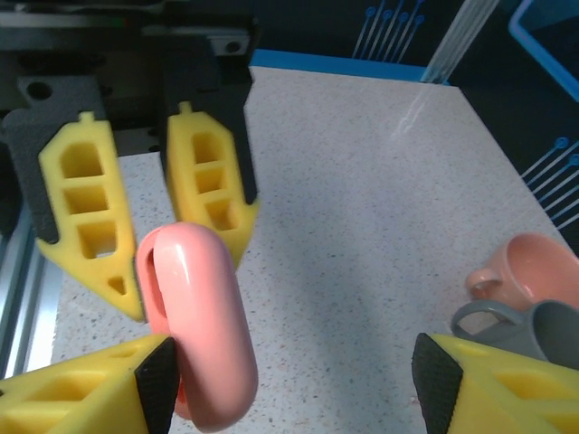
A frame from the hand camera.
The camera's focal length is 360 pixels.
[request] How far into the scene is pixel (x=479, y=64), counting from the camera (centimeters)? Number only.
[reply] 71.9
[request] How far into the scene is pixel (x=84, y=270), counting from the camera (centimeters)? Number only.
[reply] 10.4
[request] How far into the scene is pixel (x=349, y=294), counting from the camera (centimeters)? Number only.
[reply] 41.7
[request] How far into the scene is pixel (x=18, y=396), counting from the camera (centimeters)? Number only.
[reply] 6.1
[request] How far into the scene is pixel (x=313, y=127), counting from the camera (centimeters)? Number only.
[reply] 57.7
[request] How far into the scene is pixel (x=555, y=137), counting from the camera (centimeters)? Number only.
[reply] 57.8
